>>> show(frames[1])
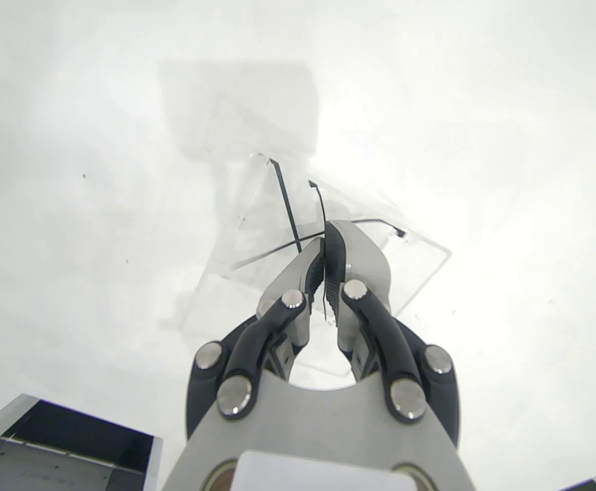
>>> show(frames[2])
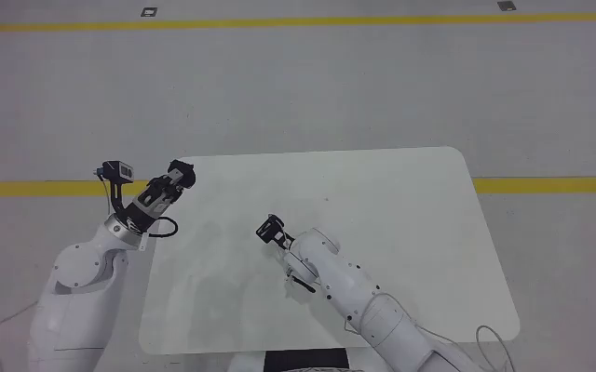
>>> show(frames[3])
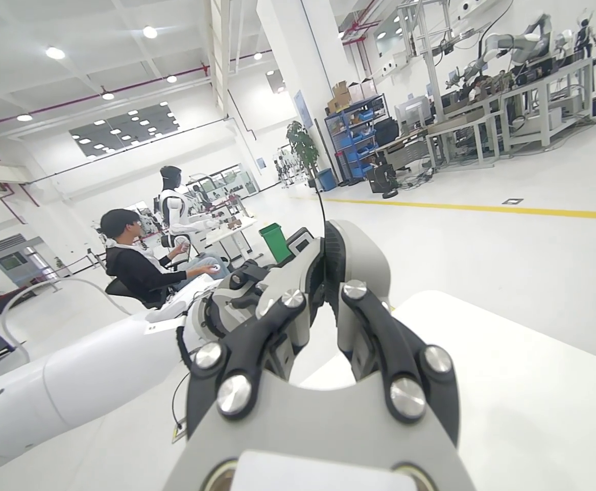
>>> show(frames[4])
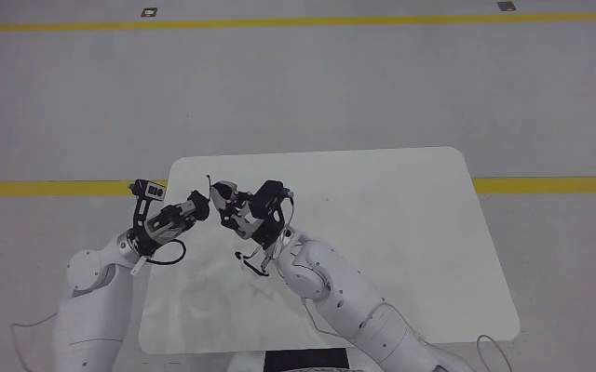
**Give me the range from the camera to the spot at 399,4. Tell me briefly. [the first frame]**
Roughly 87 millimetres.

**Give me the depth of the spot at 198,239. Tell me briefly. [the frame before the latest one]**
Estimated at 2727 millimetres.

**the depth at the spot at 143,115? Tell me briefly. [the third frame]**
6235 millimetres, roughly.

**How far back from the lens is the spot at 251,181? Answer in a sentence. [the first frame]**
The camera is 125 millimetres from the spot at 251,181.

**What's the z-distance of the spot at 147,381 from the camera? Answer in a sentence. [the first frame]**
That's 199 millimetres.

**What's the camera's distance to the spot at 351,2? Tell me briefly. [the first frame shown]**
About 88 millimetres from the camera.

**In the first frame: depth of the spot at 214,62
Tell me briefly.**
Approximately 101 millimetres.

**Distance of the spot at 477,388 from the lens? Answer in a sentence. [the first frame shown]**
It's about 204 millimetres away.

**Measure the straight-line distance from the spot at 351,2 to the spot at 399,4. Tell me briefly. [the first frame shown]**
Just about 21 millimetres.

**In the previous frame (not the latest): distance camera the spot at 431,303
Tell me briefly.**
491 millimetres from the camera.

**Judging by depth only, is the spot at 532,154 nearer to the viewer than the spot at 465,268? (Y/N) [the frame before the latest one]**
N.

